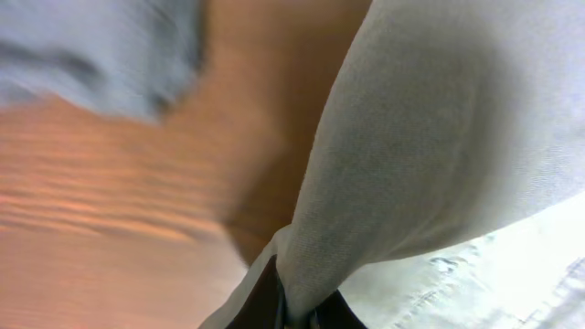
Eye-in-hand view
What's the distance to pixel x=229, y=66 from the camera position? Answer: 21.8cm.
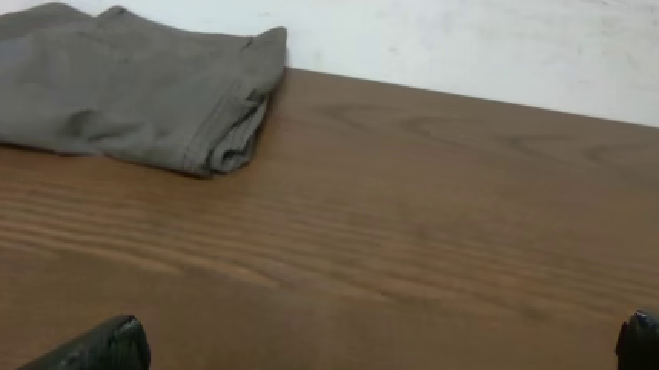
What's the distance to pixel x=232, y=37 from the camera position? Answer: 57.3cm.
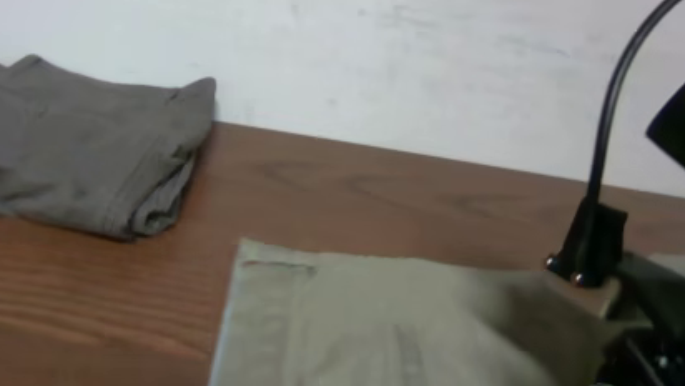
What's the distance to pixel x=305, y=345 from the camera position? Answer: 32.7cm.
